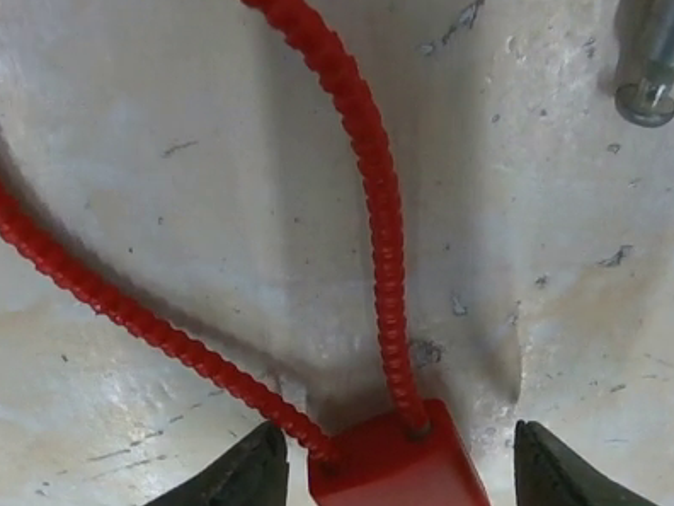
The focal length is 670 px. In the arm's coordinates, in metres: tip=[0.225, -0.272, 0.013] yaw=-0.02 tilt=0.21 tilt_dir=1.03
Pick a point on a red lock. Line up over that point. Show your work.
Red lock: at (402, 498)
Going straight down, the gripper lands at: (402, 439)
Error right in the image ~ -0.001 m
Error up in the image ~ -0.003 m
Image right, in the arm's axes = (cos(yaw), sin(yaw)) = (cos(-0.02), sin(-0.02)) = (1.000, -0.020)
Image up, in the arm's axes = (-sin(yaw), cos(yaw)) = (0.020, 1.000)
Move = error right * image right + error up * image up = -0.001 * (1.000, -0.020) + (-0.003) * (0.020, 1.000) = (-0.001, -0.003) m
New position = tip + move = (0.225, -0.272) + (-0.001, -0.003) = (0.224, -0.275) m
Distance to move = sqrt((-0.001)**2 + (-0.003)**2) = 0.003 m
Lined up before the move (within 0.02 m)? 0.003 < 0.02, so yes
